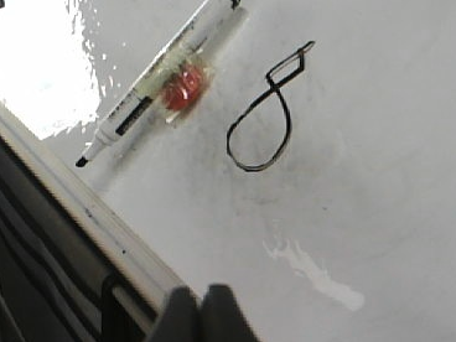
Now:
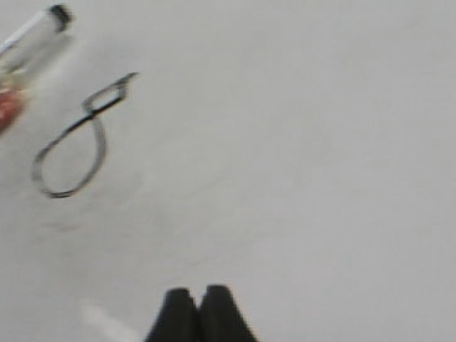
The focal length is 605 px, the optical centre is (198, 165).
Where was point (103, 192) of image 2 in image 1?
[295, 165]
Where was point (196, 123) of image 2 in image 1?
[383, 89]
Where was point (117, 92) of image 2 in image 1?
[296, 62]
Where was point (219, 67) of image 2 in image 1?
[403, 27]
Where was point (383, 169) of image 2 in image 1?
out of view
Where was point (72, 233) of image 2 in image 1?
[271, 205]
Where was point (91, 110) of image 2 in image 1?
[273, 83]
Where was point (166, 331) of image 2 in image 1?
on the gripper
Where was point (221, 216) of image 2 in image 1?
[420, 185]
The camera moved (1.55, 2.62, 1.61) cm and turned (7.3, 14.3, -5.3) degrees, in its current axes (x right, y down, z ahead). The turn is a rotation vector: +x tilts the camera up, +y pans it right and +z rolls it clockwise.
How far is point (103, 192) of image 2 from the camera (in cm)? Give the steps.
Match in image 1: (295, 165)
Lens distortion: small
With the camera's turn undone = (295, 165) rotated by (-7.3, -14.3, 5.3) degrees = (139, 244)
Parallax in y = 244 − 192 = 52 px
Pixels from centre = 244 − 165 = 79 px
Depth = (focal length × move down − pixels from centre × move ahead) / parallax = (605 × 2.62 − 79 × 1.61) / 52 = (1585.1 − 127.19) / 52 = 1457.91 / 52 = 28.0 cm
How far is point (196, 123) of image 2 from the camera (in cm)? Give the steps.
Match in image 1: (383, 89)
Lens distortion: small
With the camera's turn undone = (383, 89) rotated by (-7.3, -14.3, 5.3) degrees = (228, 178)
Parallax in y = 178 − 123 = 55 px
Pixels from centre = 178 − 165 = 13 px
Depth = (focal length × move down − pixels from centre × move ahead) / parallax = (605 × 2.62 − 13 × 1.61) / 55 = (1585.1 − 20.93) / 55 = 1564.17 / 55 = 28.4 cm
